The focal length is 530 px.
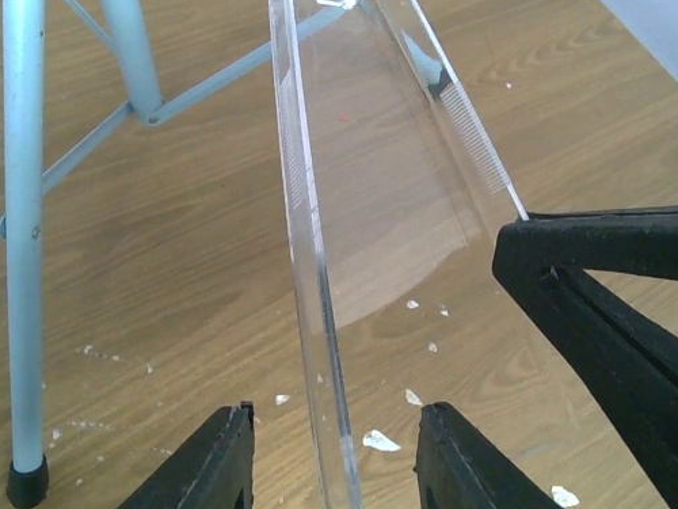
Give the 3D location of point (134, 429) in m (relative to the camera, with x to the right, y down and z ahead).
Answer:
(-0.117, 0.101, 0.304)

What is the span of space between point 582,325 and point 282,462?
0.233 metres

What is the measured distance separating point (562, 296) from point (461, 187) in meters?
0.042

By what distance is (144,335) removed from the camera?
12.82 inches

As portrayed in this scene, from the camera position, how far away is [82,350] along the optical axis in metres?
0.316

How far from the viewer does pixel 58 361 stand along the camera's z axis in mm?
312

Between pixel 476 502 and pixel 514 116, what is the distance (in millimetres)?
425

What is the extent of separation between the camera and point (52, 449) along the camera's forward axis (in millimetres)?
293

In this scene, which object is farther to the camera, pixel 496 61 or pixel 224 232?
pixel 496 61

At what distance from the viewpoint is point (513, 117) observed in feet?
1.443

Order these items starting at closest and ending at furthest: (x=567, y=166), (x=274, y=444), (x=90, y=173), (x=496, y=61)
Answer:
(x=274, y=444)
(x=90, y=173)
(x=567, y=166)
(x=496, y=61)

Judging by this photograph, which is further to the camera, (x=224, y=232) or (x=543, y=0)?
(x=543, y=0)

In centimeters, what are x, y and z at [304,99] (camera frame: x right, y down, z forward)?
(-0.8, -3.7, 12.8)

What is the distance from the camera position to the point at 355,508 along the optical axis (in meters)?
0.103

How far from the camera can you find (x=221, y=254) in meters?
0.354

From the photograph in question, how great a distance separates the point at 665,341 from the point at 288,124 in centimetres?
10.0

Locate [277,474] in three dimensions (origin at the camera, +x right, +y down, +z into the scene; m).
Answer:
(-0.036, 0.127, 0.307)

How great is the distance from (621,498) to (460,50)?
0.360 metres

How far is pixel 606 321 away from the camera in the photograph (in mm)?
122

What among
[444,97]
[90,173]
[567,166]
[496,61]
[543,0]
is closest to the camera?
[444,97]

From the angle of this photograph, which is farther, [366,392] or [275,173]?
[275,173]

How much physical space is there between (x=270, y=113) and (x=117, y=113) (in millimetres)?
123

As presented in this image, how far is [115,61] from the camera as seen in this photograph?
401 mm
